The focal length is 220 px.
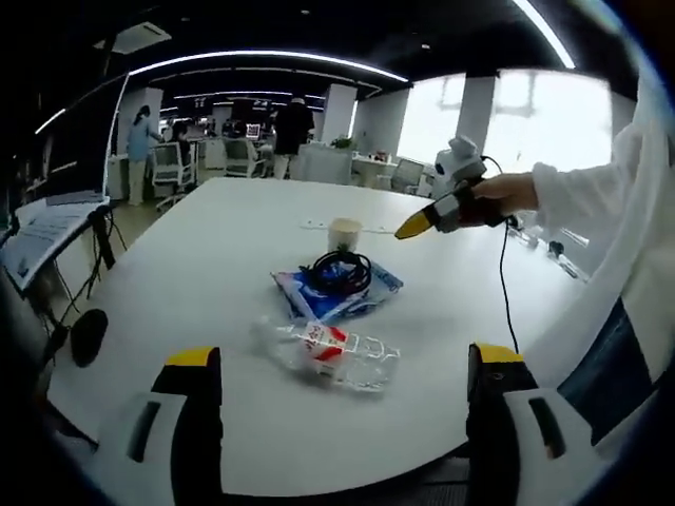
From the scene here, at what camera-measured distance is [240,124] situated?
7.646 ft

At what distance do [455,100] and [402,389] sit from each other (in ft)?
13.144

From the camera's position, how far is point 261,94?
4.638m

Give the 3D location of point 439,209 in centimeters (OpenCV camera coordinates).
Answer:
(13.3, -5.8, 28.8)

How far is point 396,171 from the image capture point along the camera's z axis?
3.202m

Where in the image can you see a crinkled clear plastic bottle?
[330,350]

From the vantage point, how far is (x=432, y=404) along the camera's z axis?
0.210 metres

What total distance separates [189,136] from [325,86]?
442.7 centimetres

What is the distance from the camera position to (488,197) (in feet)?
0.904

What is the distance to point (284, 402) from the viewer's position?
0.193 meters

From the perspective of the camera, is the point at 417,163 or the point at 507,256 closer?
the point at 507,256

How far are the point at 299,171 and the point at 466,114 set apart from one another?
265.4cm

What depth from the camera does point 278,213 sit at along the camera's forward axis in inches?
26.06

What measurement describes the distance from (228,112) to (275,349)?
6543 millimetres

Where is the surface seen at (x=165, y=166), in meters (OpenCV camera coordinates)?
(-2.299, -1.085, 1.997)

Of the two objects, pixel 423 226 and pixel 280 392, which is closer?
pixel 280 392

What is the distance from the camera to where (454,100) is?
271.7cm

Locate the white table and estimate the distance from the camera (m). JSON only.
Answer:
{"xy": [211, 242], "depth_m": 0.444}

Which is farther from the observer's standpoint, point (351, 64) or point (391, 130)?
point (391, 130)
